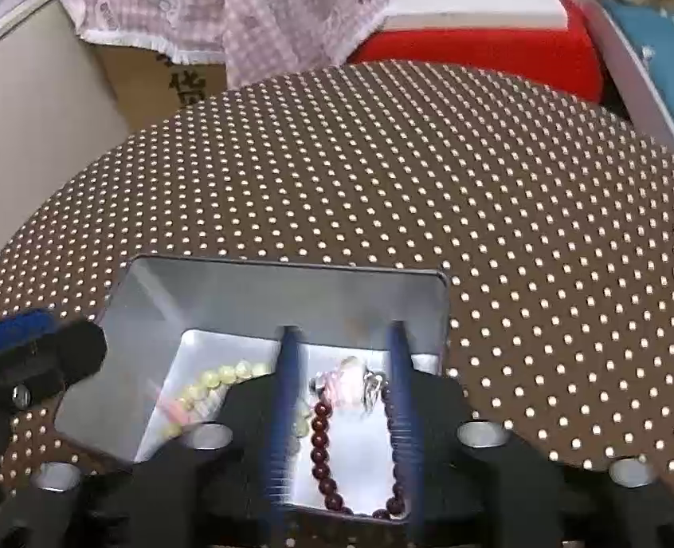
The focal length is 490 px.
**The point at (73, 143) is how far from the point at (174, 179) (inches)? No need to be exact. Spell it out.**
thirty-two inches

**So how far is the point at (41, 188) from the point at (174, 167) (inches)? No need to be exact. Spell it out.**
twenty-nine inches

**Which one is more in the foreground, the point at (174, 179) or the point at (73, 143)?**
the point at (174, 179)

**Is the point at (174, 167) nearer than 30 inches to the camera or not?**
yes

